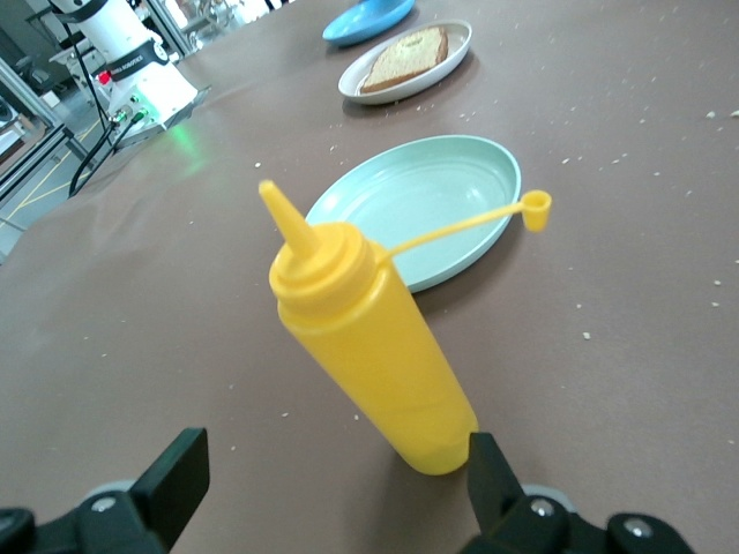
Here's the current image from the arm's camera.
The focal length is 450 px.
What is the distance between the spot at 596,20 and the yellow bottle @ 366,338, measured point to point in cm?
56.8 cm

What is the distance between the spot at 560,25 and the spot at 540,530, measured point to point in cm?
62.8 cm

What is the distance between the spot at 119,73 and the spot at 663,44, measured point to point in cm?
101.6 cm

